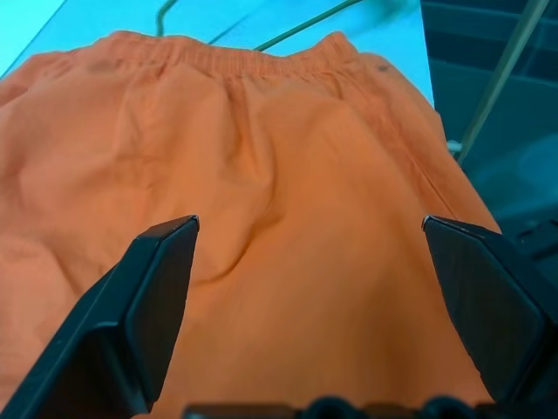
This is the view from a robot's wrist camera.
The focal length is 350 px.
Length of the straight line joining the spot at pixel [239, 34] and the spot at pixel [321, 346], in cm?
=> About 27.5 centimetres, straight-line.
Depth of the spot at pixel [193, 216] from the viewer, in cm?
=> 10.3 centimetres, roughly.
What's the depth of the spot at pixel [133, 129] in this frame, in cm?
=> Roughly 22.6 centimetres.
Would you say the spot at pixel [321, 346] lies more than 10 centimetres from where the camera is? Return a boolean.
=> true
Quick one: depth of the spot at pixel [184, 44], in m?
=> Roughly 0.259 metres.
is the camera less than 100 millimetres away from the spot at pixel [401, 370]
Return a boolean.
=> false
